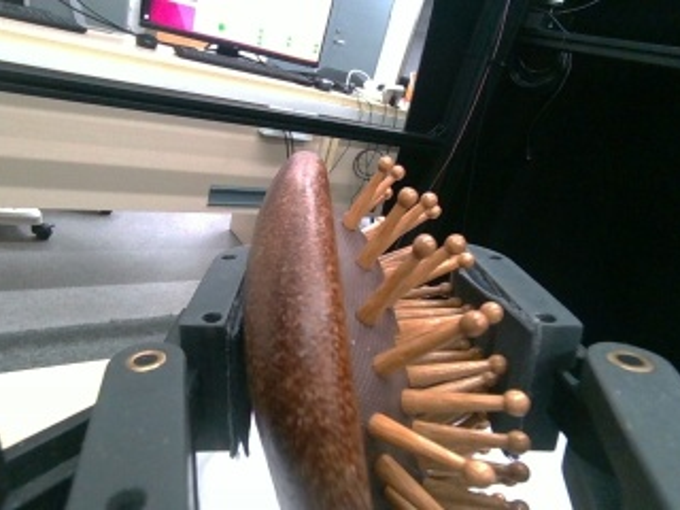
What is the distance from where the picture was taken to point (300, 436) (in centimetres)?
6.6

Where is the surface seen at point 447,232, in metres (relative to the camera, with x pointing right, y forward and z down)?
(0.324, 1.432, -0.068)

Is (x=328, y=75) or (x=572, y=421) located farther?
(x=328, y=75)

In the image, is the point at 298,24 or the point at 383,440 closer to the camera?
the point at 383,440

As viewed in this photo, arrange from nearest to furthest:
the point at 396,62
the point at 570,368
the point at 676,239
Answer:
the point at 570,368, the point at 676,239, the point at 396,62

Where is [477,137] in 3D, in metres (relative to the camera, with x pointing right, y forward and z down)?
(0.380, 1.313, -0.330)

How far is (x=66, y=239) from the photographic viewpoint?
63.97 inches

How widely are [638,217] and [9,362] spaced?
1.571 m

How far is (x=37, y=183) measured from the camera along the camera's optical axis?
111.4cm

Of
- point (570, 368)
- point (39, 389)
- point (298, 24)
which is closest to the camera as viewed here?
point (570, 368)

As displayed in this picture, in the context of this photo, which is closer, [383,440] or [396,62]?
[383,440]

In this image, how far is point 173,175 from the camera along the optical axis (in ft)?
4.215

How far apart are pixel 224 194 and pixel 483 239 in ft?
2.709

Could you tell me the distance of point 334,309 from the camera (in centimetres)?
7.4

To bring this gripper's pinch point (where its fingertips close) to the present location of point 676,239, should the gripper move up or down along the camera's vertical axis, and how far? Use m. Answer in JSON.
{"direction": "up", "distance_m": 0.044}

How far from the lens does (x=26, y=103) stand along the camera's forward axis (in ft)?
3.304

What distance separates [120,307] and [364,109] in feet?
3.248

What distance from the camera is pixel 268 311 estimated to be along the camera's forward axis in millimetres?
76

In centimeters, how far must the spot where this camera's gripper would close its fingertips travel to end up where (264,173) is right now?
136.0

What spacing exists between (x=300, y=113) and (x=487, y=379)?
1.043 meters

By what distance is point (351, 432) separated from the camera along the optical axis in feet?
0.217

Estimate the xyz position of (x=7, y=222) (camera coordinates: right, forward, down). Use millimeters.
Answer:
(-1158, 1521, -115)

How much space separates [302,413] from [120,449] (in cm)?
2.5

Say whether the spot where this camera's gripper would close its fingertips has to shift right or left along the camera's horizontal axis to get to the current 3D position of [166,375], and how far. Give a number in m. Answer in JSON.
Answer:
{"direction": "left", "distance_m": 0.029}

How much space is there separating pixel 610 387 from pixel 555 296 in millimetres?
1375

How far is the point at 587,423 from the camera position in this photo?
7.5 centimetres

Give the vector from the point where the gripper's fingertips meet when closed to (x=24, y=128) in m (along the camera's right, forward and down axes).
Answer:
(-0.746, 0.919, -0.307)
